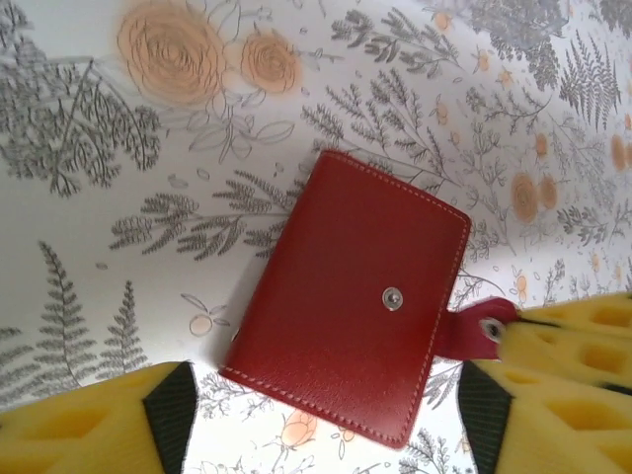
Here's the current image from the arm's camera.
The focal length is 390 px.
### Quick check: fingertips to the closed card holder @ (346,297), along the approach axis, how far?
Roughly 6.2 cm ahead of the tips.

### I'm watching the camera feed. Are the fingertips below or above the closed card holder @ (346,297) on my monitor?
In the picture, the fingertips are below the closed card holder @ (346,297).

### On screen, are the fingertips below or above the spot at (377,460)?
In the picture, the fingertips are above the spot at (377,460).

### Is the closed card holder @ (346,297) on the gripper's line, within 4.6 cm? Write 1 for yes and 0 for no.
1

